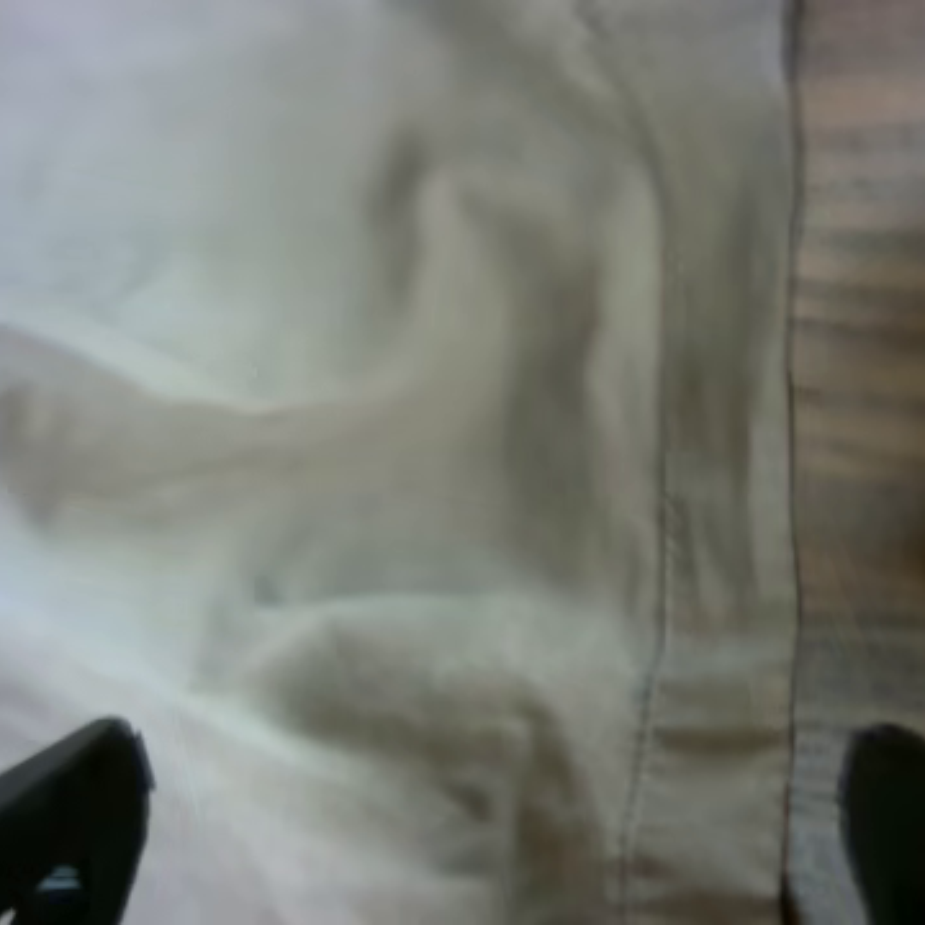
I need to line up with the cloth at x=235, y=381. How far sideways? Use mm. The left/right gap between the gripper fingers and the cloth at x=235, y=381 measures 54 mm to the left.
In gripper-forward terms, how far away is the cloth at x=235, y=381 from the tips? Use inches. Looking down the gripper's axis, the fingertips are behind the cloth at x=235, y=381 by 3.6 in.
